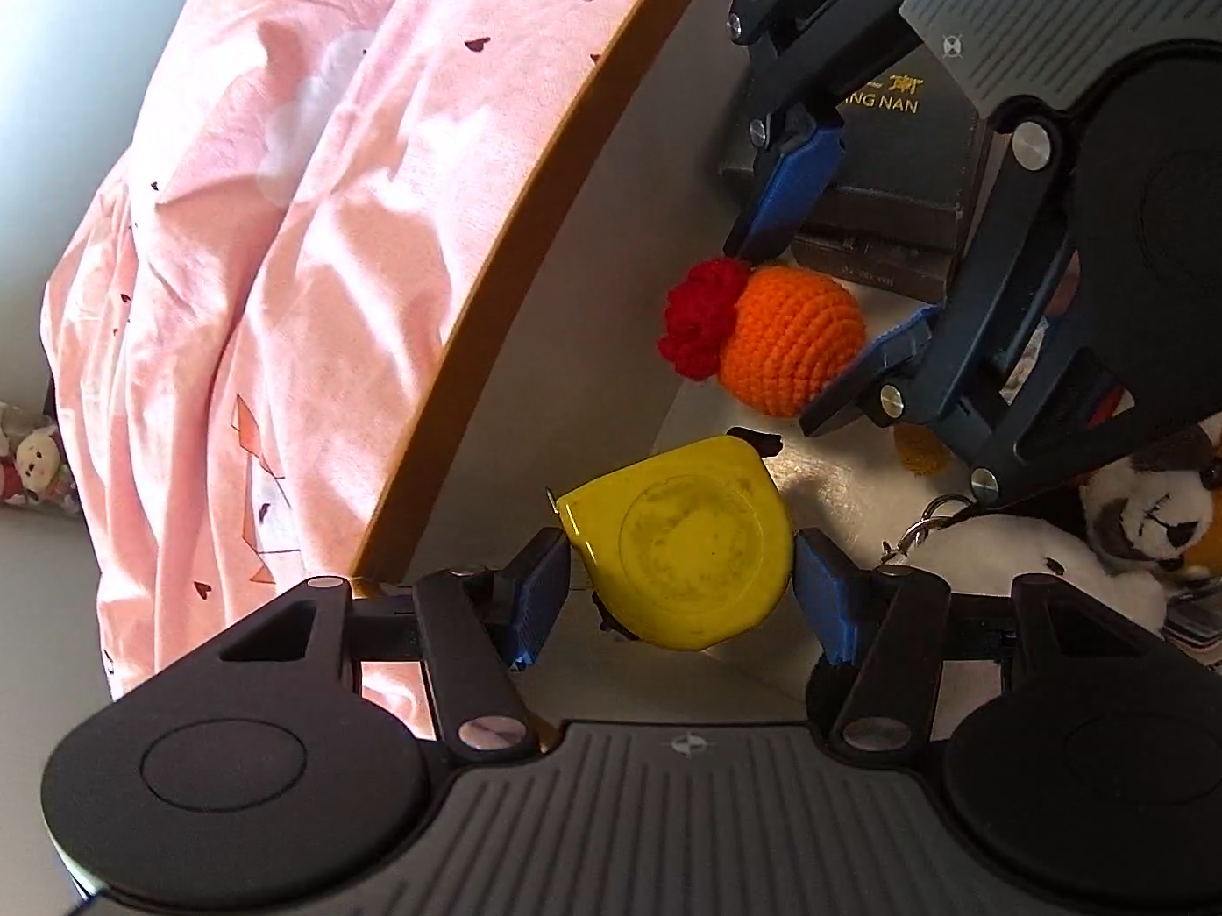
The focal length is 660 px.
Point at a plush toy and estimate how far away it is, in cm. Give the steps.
Position in the image: (774, 333)
Opposite edges: (731, 392), (791, 268)
Size in the image = sqrt((791 - 731)^2 + (392 - 268)^2) = 138 px
Actual size: about 3.6 cm
Distance = focal length * actual size / size in the image = 660 * 3.6 / 138 = 17.2 cm
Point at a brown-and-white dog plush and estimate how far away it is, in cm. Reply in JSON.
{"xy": [1193, 507], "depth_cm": 12.1}
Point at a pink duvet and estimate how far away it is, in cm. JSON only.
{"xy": [360, 88], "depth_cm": 35.9}
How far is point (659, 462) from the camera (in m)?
0.159
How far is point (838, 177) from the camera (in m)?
0.175
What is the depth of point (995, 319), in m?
0.097
